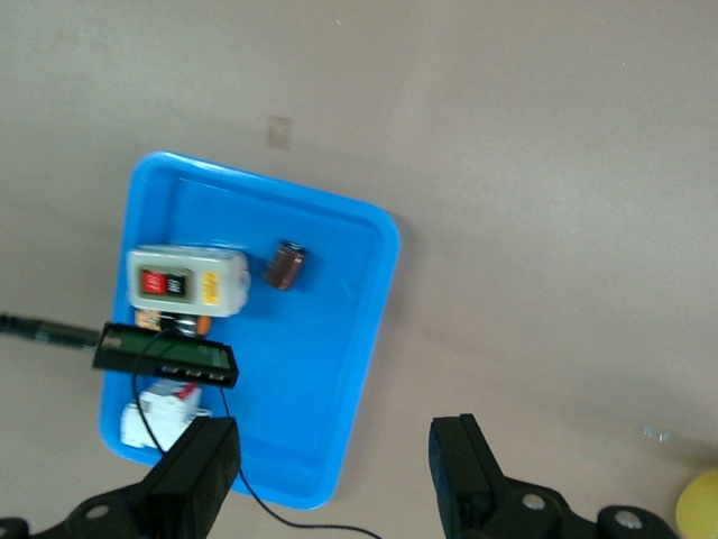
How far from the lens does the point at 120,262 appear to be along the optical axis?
42.3cm

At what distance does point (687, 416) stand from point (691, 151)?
0.26 meters

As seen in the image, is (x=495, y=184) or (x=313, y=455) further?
(x=313, y=455)

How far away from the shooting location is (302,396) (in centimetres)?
46.6

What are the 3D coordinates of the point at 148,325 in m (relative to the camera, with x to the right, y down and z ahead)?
(-0.216, 0.051, 0.438)

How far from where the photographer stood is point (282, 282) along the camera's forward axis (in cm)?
41.7

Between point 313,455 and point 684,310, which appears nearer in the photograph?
point 684,310

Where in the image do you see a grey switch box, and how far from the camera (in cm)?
(184, 279), 39.6 cm

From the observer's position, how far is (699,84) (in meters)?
0.37

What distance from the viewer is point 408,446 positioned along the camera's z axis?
467mm

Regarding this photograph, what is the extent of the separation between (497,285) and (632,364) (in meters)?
0.15

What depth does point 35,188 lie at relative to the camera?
452mm

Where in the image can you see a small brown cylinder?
(287, 265)

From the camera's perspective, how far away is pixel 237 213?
0.43m

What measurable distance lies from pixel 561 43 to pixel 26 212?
554 mm

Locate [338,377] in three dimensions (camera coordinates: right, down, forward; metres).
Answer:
(-0.025, 0.108, 0.455)

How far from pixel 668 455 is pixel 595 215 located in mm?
261

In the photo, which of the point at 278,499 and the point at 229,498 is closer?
the point at 278,499

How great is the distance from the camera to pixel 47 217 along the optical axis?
0.46 meters
